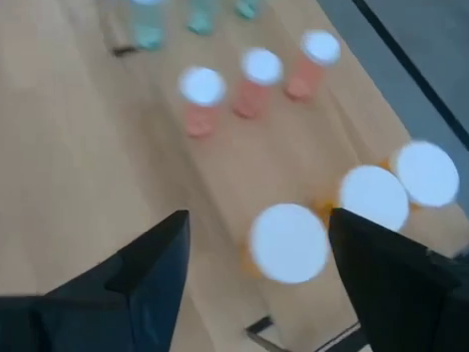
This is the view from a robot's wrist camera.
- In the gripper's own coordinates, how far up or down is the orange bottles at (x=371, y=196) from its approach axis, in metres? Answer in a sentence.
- The up/down move of the end effector in its own frame that lines it up with the orange bottles at (x=371, y=196) is 0.031 m down.
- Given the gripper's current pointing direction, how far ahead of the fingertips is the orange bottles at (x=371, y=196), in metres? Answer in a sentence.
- Along the gripper's pointing direction, the orange bottles at (x=371, y=196) lies ahead of the fingertips by 0.088 m.
